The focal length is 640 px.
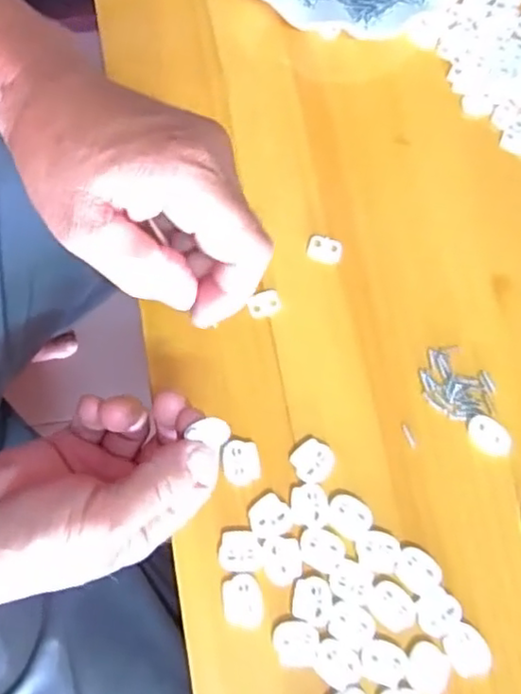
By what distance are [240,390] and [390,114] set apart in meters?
0.20

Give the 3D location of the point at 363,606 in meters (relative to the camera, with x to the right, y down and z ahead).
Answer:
(0.048, 0.131, 0.358)

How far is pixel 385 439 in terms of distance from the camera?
38.5 centimetres

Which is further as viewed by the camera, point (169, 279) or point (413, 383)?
point (413, 383)

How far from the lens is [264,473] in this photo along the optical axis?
362mm

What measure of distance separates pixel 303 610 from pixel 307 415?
0.327 feet

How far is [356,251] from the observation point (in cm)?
40.0

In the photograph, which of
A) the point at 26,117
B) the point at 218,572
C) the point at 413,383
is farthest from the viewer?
the point at 413,383

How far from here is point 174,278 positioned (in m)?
0.27

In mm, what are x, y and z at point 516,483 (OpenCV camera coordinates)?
(133, 71, 389)

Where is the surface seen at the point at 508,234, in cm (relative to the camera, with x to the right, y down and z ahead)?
(14.7, -7.2, 42.5)

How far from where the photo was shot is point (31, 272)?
0.47m

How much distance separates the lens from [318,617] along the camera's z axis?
13.87 inches

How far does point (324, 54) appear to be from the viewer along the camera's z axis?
0.44 meters

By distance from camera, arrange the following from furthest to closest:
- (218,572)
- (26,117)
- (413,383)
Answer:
1. (413,383)
2. (218,572)
3. (26,117)

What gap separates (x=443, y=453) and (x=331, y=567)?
90 mm

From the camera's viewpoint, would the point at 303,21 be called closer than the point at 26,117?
No

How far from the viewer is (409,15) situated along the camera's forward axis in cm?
41.2

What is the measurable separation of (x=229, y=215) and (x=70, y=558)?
6.44 inches

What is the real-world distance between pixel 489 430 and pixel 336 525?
0.333 ft

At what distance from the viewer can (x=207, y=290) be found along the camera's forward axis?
0.27 m

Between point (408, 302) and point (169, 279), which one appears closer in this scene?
point (169, 279)

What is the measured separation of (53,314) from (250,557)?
0.831 ft
